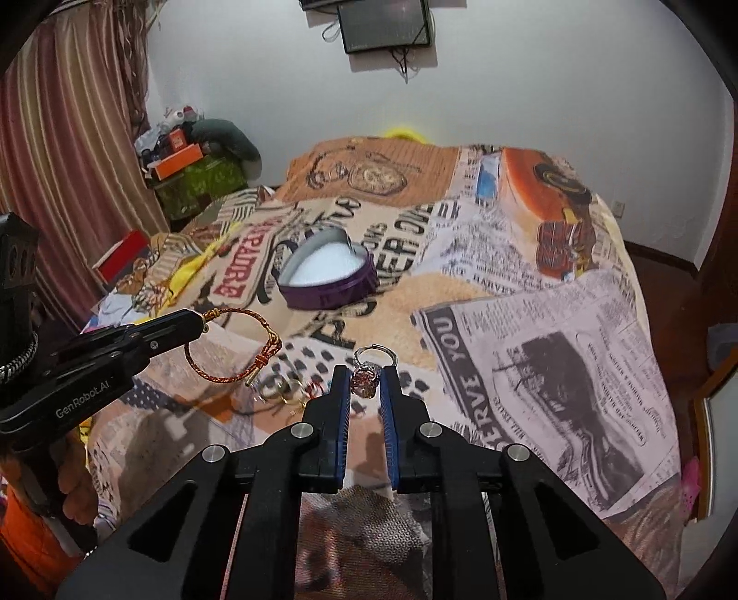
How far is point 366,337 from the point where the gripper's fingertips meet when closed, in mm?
92

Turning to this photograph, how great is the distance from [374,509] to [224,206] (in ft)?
3.955

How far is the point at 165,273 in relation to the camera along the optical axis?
740mm

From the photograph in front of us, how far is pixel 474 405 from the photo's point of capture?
0.559 ft

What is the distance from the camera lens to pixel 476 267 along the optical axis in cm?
27.3

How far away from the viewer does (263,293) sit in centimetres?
32.7

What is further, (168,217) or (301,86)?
(168,217)

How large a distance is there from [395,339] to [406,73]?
134.1 centimetres

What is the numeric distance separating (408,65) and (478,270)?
4.112 ft

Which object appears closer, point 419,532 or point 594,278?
point 419,532

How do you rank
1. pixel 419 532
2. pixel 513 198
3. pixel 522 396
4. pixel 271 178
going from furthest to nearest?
pixel 271 178 → pixel 513 198 → pixel 522 396 → pixel 419 532

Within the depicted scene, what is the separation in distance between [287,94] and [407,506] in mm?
1689

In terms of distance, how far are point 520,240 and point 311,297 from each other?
302mm

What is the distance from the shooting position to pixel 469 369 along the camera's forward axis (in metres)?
0.193

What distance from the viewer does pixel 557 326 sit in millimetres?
226

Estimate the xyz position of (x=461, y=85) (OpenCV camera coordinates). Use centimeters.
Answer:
(45.8, -98.4, 93.6)

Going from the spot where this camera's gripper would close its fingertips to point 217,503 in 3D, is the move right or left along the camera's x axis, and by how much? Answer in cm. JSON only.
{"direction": "left", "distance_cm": 3.4}

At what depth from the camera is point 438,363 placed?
0.195 m

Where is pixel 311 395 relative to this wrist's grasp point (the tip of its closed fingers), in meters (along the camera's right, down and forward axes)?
(-0.034, 0.025, 0.059)

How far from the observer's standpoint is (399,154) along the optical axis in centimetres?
65.9

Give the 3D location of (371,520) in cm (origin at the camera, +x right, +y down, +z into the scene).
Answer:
(0.6, 10.4, 10.9)

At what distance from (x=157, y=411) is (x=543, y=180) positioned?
0.750 meters

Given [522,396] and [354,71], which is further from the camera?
[354,71]

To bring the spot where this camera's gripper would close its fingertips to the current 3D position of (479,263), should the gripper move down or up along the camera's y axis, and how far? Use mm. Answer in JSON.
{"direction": "up", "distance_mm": 81}

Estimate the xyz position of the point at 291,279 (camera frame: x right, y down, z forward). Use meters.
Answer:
(-0.074, -0.028, 0.304)

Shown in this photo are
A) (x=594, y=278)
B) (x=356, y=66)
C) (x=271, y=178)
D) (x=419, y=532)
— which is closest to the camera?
(x=419, y=532)

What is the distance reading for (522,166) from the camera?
0.537 m
